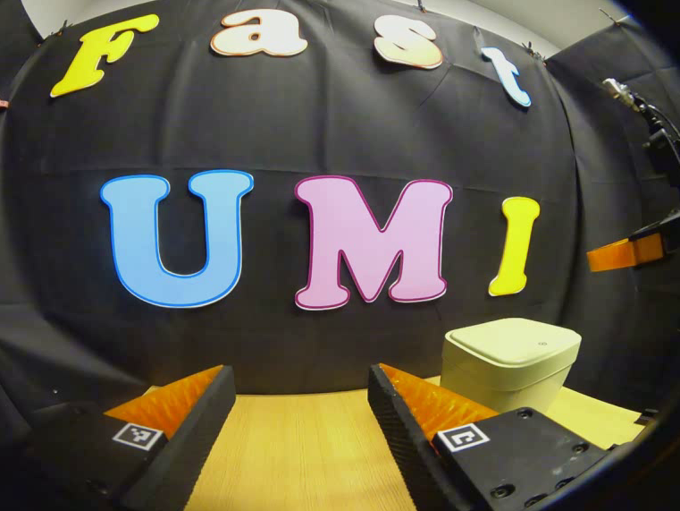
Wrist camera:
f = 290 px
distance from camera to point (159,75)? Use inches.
Approx. 17.6 inches
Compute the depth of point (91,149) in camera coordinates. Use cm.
Approx. 42.6 centimetres
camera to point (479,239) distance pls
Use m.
Approx. 0.672 metres
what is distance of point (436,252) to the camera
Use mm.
Approx. 644 millimetres
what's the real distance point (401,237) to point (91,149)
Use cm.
Approx. 76.2 centimetres
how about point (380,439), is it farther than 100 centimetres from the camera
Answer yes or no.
No
